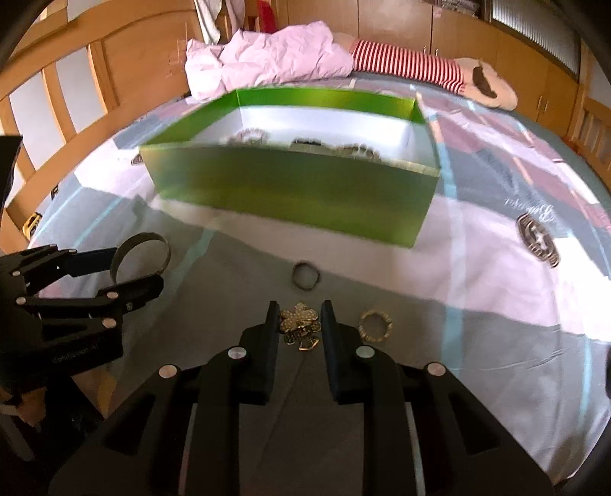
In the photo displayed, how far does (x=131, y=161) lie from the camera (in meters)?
0.333

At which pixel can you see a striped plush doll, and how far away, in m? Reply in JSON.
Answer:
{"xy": [419, 69], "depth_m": 0.694}

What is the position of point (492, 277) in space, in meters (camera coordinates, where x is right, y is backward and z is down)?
(0.163, -0.151, 0.025)

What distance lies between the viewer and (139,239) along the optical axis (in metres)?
0.173

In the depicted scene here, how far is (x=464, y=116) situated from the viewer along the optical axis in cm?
42.2

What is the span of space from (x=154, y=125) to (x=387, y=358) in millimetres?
672

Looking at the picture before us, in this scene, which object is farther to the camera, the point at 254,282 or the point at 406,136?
the point at 406,136

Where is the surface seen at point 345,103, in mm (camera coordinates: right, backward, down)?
(60, -275, -200)

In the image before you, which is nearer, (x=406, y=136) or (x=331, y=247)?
(x=331, y=247)

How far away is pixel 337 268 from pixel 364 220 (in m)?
0.041

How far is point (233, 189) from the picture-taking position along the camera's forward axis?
0.623 ft

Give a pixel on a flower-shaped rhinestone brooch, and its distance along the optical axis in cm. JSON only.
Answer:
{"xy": [300, 322], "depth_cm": 12.0}

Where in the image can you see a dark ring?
[304, 275]

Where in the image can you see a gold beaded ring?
(375, 325)

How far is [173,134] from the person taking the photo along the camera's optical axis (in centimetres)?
22.6

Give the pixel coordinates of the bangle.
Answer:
(162, 243)

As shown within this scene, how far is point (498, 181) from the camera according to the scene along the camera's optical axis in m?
0.237

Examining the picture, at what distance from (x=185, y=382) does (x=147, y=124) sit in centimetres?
66.6

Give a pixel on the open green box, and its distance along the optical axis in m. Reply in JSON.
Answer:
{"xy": [290, 190], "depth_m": 0.171}

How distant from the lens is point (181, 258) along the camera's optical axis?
18.3cm

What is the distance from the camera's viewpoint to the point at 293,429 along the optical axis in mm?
102

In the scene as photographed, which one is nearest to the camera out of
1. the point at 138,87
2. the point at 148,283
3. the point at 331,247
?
the point at 148,283

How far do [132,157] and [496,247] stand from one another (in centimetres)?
57.7
